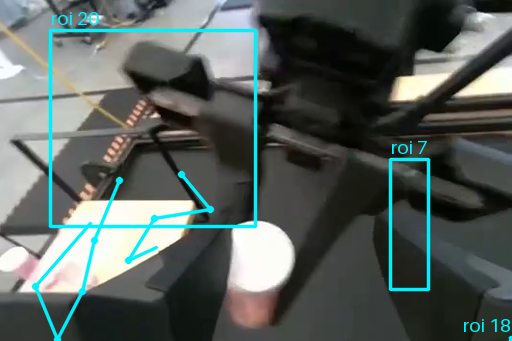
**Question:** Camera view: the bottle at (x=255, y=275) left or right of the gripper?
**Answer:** Left.

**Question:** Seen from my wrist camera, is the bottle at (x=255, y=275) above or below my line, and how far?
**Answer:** 0.8 centimeters down.

